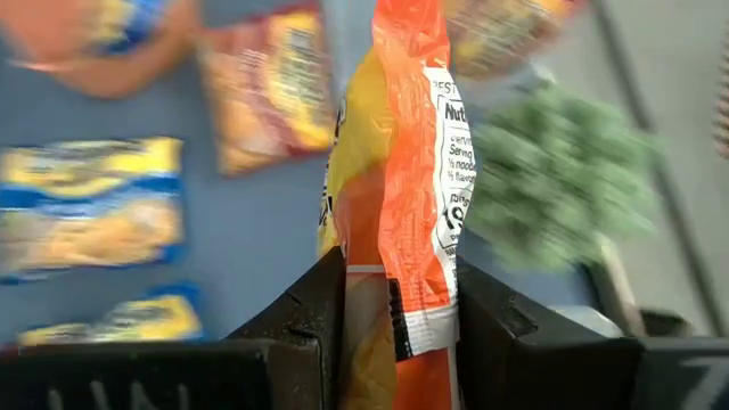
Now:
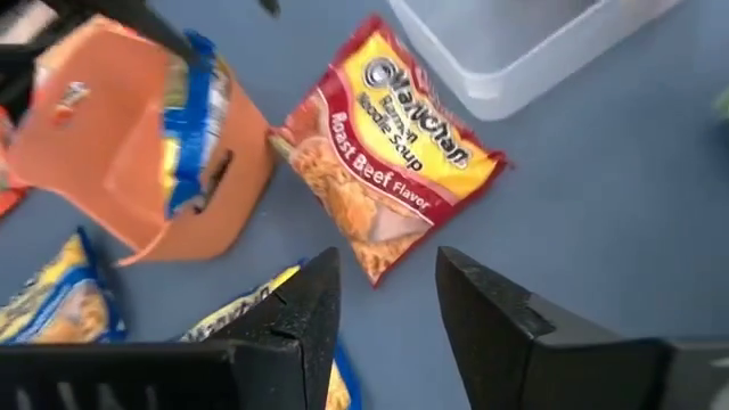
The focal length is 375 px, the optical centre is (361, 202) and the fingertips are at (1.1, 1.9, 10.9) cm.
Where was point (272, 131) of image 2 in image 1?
[194, 31]
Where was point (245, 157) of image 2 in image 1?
[170, 39]
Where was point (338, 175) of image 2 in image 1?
[237, 93]
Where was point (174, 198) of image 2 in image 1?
[113, 46]
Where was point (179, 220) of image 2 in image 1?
[106, 61]
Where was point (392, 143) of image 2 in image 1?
[284, 93]
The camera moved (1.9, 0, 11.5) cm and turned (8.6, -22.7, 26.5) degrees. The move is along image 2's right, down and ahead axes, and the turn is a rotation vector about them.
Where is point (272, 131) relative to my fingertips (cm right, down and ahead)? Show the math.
In image 1: (194, 31)
Lens distortion: small
Corrected for the turn = (194, 31) rotated by (-8.6, 22.7, -26.5) degrees = (314, 155)
Disparity in x = 314 - 272 = 42 px
Pixels from centre = 314 - 361 = -47 px
Depth = (focal length × move right - pixels from centre × move ahead) / disparity = (375 × 1.9 - (-47) × 11.5) / 42 = (712.5 - (-540.5)) / 42 = 1253 / 42 = 29.8 cm
Right of the camera = (x - centre x) × depth / focal length = (272 - 361) × 29.8 / 375 = -7.1 cm
Down from the camera = (y - centre y) × depth / focal length = (131 - 202) × 29.8 / 375 = -5.6 cm
Offset = (right, down, depth) - fingertips = (-7.1, -5.6, 29.8) - (1.1, 1.9, 10.9) = (-8.2, -7.5, 18.9) cm
Between the fingers? no
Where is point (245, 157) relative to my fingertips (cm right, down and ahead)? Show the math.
In image 1: (170, 39)
Lens distortion: small
Corrected for the turn = (170, 39) rotated by (-8.6, 22.7, -26.5) degrees = (301, 171)
Disparity in x = 301 - 245 = 56 px
Pixels from centre = 301 - 361 = -60 px
Depth = (focal length × move right - pixels from centre × move ahead) / disparity = (375 × 1.9 - (-60) × 11.5) / 56 = (712.5 - (-690)) / 56 = 1402.5 / 56 = 25.0 cm
Right of the camera = (x - centre x) × depth / focal length = (245 - 361) × 25.0 / 375 = -7.7 cm
Down from the camera = (y - centre y) × depth / focal length = (157 - 202) × 25.0 / 375 = -3.0 cm
Offset = (right, down, depth) - fingertips = (-7.7, -3.0, 25.0) - (1.1, 1.9, 10.9) = (-8.8, -4.9, 14.1) cm
Between the fingers? no
